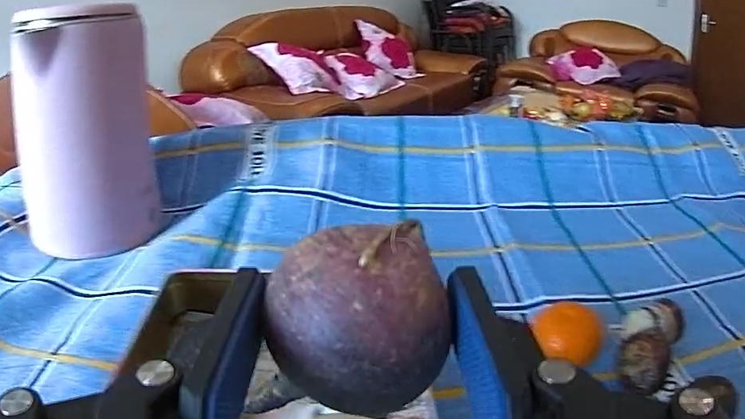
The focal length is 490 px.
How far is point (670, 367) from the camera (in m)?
0.22
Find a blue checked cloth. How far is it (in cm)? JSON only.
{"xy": [607, 186], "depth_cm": 48.4}
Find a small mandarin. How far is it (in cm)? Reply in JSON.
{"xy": [566, 330], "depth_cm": 25.0}
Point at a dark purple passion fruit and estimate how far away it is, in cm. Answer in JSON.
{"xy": [358, 320], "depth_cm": 9.3}
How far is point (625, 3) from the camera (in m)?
3.60
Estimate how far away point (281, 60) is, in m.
2.42
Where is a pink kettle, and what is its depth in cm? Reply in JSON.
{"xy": [84, 130], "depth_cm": 34.9}
